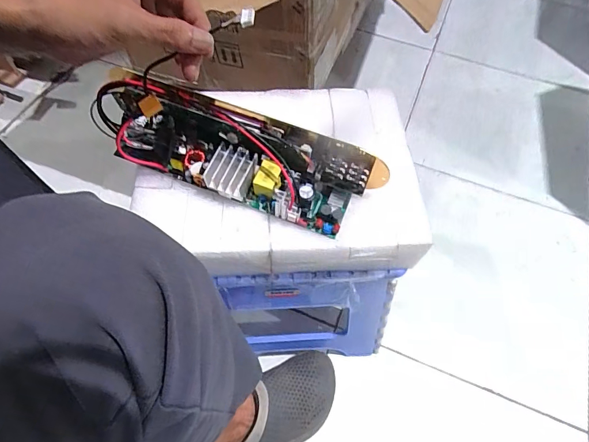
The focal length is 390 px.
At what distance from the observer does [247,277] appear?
40.4 cm

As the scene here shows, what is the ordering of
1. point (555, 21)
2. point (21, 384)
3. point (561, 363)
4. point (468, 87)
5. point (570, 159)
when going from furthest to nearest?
point (555, 21), point (468, 87), point (570, 159), point (561, 363), point (21, 384)

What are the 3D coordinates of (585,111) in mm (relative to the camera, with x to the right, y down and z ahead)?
(678, -255, 921)

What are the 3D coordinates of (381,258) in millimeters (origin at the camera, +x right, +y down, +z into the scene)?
(84, 36, 375)

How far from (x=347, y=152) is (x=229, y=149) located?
0.112 m

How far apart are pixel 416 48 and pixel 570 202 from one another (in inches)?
20.90

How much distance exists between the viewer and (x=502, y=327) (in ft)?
2.284

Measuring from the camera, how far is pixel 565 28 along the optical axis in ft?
3.880

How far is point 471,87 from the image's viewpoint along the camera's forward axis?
3.088 feet

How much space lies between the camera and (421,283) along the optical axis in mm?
735

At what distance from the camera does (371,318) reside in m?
0.512

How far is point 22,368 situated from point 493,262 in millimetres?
741

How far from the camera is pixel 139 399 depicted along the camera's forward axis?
175 mm

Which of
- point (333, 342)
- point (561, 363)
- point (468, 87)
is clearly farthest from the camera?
point (468, 87)

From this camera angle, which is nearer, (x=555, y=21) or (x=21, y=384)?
(x=21, y=384)

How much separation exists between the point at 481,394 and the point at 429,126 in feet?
1.831

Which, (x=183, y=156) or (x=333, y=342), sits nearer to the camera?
(x=183, y=156)

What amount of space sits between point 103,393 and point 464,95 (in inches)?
38.66

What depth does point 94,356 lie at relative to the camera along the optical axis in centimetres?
15.4

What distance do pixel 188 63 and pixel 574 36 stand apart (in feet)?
4.458

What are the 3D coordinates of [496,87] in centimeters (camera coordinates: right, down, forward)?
(48.1, -31.8, 93.7)

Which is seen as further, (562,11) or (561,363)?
(562,11)

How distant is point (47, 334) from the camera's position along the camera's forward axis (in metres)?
0.142
